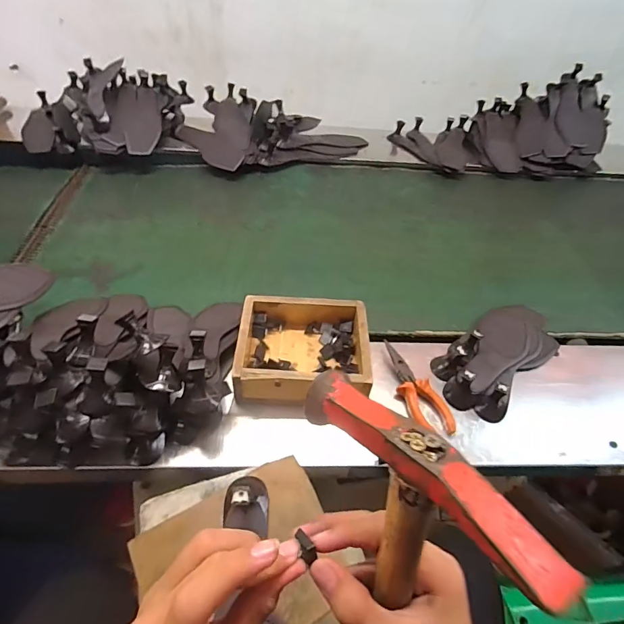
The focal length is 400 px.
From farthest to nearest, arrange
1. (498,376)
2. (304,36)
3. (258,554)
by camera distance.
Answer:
(304,36)
(498,376)
(258,554)

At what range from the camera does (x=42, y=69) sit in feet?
5.20

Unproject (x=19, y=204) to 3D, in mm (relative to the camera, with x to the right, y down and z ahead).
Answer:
(-620, -229, 842)

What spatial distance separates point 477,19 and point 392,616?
2.00 metres

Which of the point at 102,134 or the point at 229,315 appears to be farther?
the point at 102,134

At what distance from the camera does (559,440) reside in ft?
1.80

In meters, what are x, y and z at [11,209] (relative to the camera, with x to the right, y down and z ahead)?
(-0.631, -0.216, 0.832)

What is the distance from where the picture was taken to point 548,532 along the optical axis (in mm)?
1012

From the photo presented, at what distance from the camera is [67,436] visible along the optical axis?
17.30 inches

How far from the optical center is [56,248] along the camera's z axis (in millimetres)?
780

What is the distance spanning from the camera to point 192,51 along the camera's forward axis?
1.58 m

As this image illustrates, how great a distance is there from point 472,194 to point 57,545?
4.795ft

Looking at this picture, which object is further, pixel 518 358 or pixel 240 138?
pixel 240 138

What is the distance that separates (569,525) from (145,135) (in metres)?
1.42

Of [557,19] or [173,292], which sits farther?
[557,19]

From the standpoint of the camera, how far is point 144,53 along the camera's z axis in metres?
1.58

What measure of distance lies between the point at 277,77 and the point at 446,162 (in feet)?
3.17

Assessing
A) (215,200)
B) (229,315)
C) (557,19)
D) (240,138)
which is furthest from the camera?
(557,19)

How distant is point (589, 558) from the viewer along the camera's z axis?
968 millimetres

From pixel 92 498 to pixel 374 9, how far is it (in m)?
1.94

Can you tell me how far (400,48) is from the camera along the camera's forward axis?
1.56 m

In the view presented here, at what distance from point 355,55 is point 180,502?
1.73 metres

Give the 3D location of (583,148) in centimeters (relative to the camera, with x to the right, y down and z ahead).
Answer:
(70.0, -42.0, 102.2)
